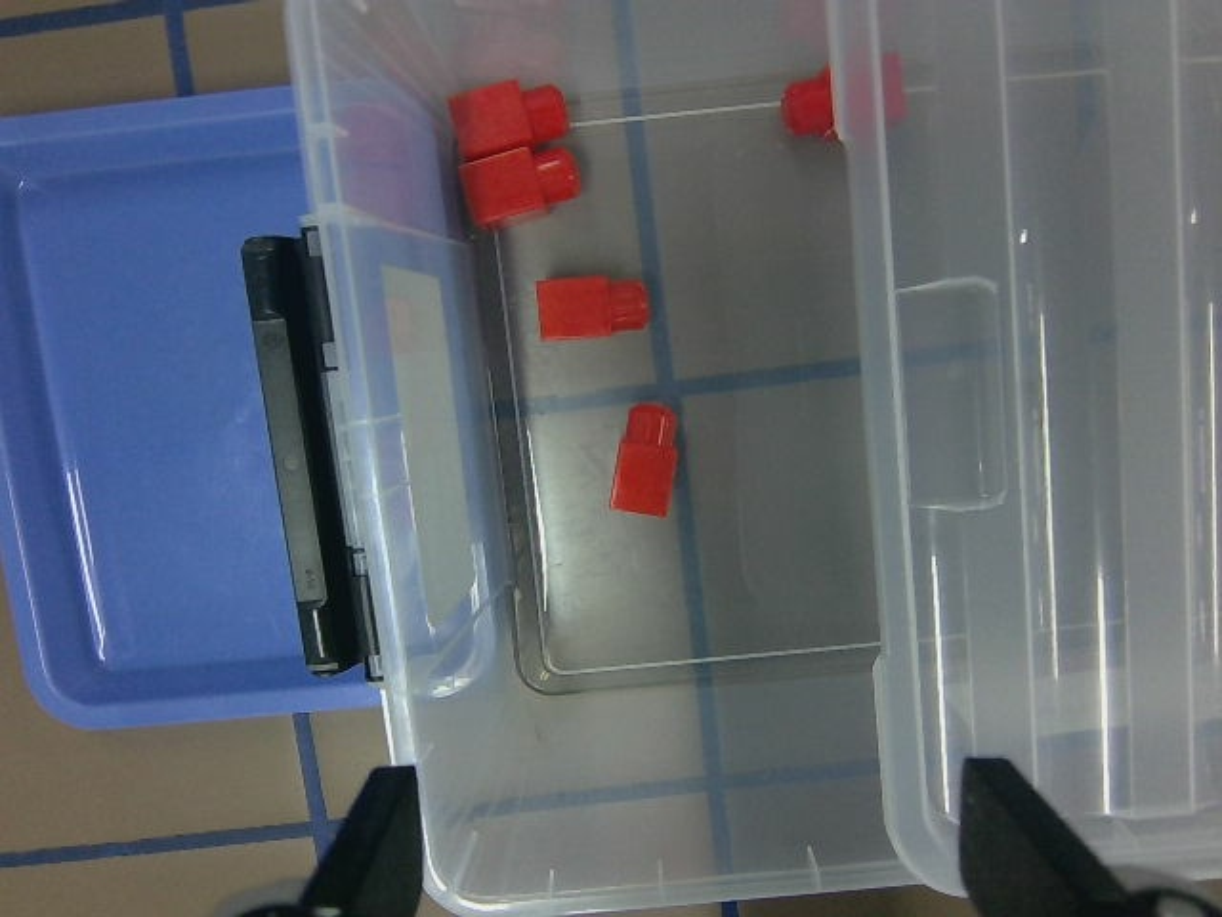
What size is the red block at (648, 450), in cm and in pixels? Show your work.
Actual size: about 5.7 cm
Endpoints: (638, 512), (656, 406)
Size in the image = sqrt((656 - 638)^2 + (512 - 406)^2) = 108 px
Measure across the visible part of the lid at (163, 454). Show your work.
Actual size: about 33.1 cm
Endpoints: (115, 108), (201, 719)
Size in the image = sqrt((201 - 115)^2 + (719 - 108)^2) = 617 px
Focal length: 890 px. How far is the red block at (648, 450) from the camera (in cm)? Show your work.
Distance from the camera = focal length * actual size / size in the image = 890 * 5.7 / 108 = 47.0 cm
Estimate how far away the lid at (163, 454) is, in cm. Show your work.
Distance from the camera = focal length * actual size / size in the image = 890 * 33.1 / 617 = 47.7 cm
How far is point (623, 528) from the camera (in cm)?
50.3
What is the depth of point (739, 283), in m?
0.486
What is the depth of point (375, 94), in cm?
35.8
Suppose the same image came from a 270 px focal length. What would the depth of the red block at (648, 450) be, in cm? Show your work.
Distance from the camera = focal length * actual size / size in the image = 270 * 5.7 / 108 = 14.2 cm
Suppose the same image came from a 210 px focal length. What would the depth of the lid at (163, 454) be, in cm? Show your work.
Distance from the camera = focal length * actual size / size in the image = 210 * 33.1 / 617 = 11.3 cm
